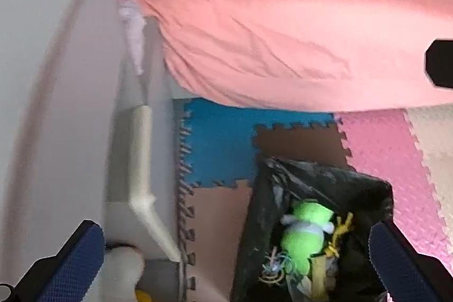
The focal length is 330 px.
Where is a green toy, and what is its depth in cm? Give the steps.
Position in the image: (303, 238)
Edges: (284, 265), (319, 204)
Size in pixels = √((319 - 284)² + (265 - 204)²) = 70 px
Actual size ≈ 17.8 cm
Distance from the camera = focal length × actual size / size in pixels = 330 × 17.8 / 70 = 83.9 cm
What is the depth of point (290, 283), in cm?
73.3
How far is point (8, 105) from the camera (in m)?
0.184
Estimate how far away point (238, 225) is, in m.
0.897
